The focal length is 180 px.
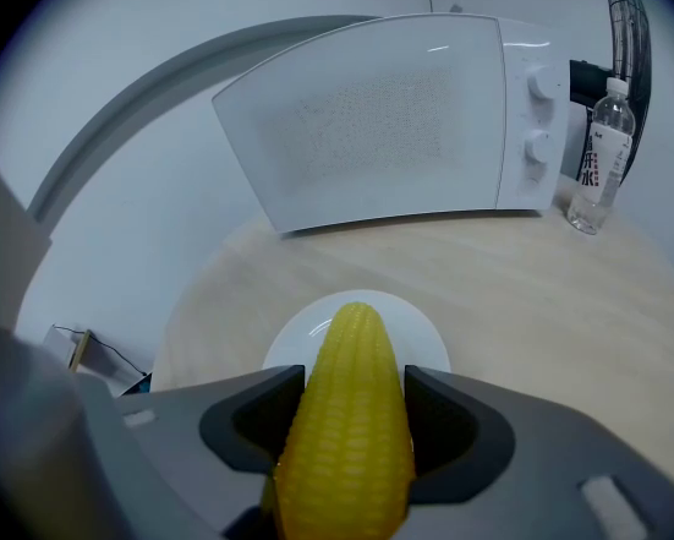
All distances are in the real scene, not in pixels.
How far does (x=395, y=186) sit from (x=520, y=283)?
186mm

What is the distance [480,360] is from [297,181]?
29.6 centimetres

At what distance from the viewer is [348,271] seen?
0.23 meters

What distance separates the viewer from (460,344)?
121 millimetres

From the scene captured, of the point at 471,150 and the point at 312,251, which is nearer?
the point at 471,150

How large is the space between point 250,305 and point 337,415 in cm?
21.1

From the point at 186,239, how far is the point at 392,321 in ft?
3.08

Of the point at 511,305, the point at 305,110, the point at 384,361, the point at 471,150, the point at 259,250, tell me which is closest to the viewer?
the point at 384,361

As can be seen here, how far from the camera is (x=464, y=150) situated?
16.6cm

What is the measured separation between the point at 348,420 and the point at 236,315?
0.724 feet

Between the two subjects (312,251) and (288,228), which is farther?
(288,228)

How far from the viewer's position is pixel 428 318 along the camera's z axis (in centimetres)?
14.7

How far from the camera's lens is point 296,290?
0.754 ft

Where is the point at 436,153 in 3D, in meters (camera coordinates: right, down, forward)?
(0.114, -0.140, 0.181)

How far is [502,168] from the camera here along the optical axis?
0.525 feet

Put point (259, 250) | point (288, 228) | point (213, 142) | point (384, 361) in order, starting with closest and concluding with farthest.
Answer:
1. point (384, 361)
2. point (288, 228)
3. point (259, 250)
4. point (213, 142)

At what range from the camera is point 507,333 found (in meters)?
0.11

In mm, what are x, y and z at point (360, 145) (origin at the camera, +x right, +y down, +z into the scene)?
(25, -152, 200)

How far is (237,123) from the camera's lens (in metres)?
0.20

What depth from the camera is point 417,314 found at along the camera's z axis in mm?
145

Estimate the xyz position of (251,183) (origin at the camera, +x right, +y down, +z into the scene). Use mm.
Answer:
(-139, -139, 273)

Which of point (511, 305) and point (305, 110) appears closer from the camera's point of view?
point (511, 305)

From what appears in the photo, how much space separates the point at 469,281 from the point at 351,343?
145 millimetres
